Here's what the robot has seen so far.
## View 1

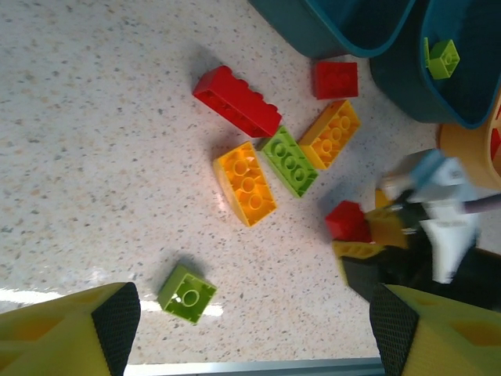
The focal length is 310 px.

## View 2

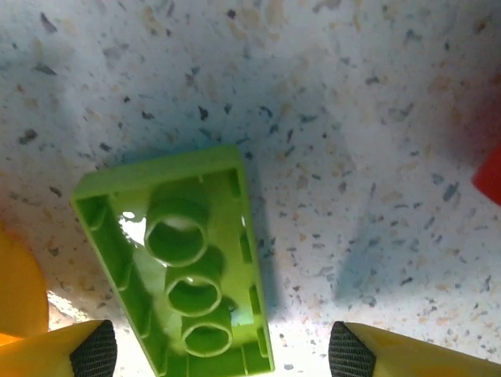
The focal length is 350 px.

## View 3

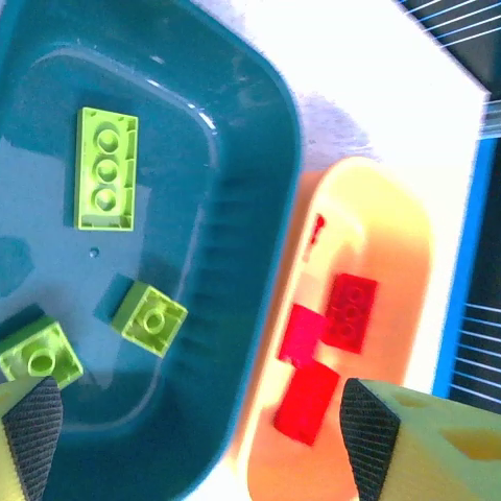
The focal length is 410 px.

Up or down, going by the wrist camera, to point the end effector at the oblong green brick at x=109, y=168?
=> Up.
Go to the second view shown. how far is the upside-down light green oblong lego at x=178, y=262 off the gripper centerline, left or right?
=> 0.4 inches left.
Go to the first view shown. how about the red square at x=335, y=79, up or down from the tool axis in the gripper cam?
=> Up.
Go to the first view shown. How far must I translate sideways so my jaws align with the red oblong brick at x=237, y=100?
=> 0.5 inches left.
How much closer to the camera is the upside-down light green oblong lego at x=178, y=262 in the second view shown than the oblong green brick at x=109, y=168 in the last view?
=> 6.0 inches.
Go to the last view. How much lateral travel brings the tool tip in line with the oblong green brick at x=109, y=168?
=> 2.0 inches left.
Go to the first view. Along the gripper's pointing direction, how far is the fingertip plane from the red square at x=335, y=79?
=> 8.9 inches.
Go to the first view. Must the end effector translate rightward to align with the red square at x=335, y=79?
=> Yes.
